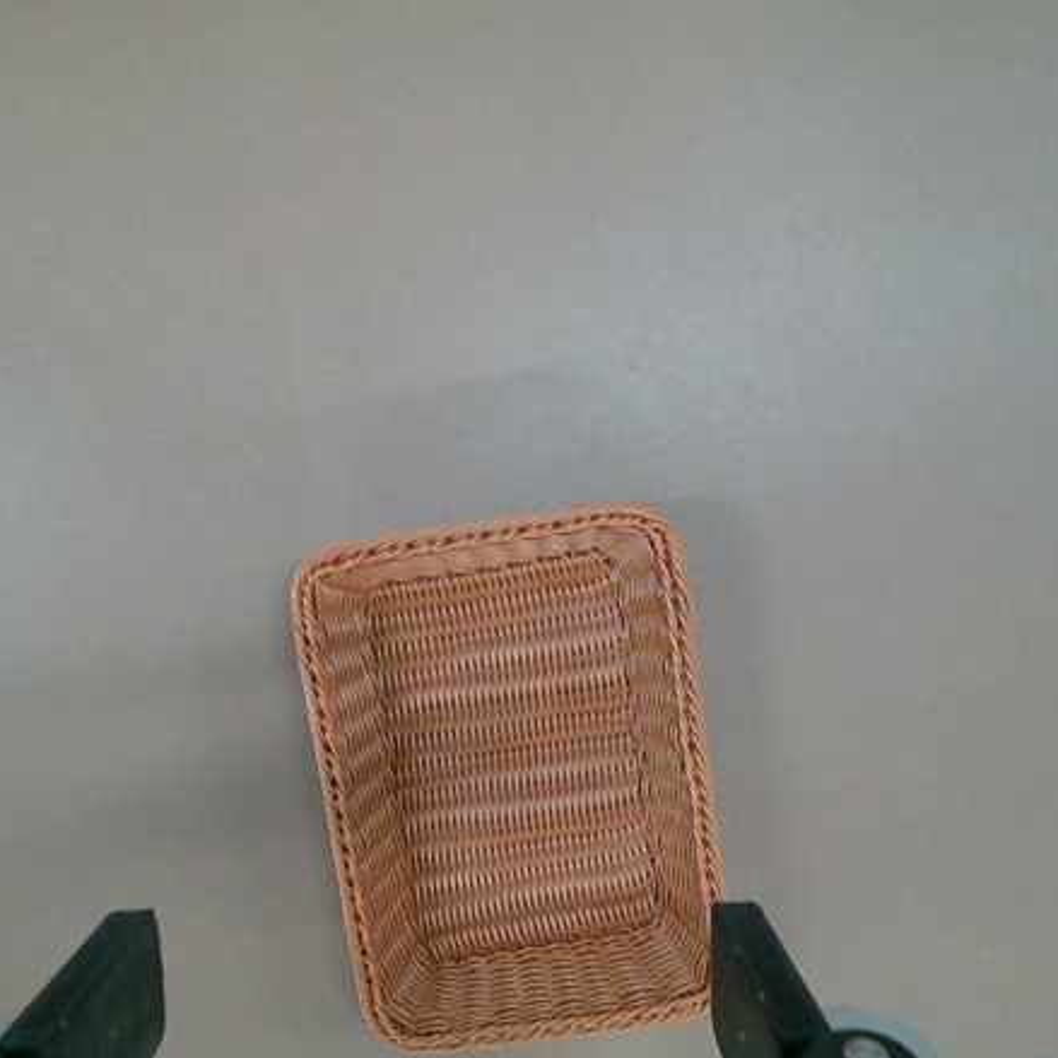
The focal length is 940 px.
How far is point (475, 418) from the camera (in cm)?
61.6
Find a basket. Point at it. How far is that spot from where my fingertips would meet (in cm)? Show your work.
Where the fingertips would meet: at (438, 921), depth ~ 16.4 cm
Basket: at (502, 668), depth ~ 63.1 cm
Forward = object depth - fingertip depth = 63.1 - 16.4 = 46.7 cm
Right of the fingertips ~ 1.2 cm
Down from the fingertips ~ -0.1 cm
Total distance = sqrt(forward**2 + right**2 + down**2) = sqrt(46.7**2 + 1.2**2 + (-0.1)**2) = 46.7 cm
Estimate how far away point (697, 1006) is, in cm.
59.6
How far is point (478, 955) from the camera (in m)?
0.660
